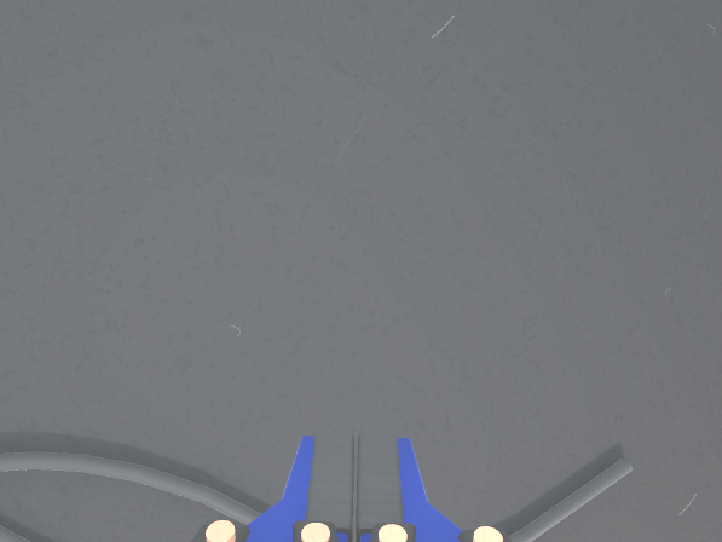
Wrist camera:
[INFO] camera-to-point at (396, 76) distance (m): 0.229
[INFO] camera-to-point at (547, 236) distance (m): 0.251
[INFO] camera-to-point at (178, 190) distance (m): 0.213
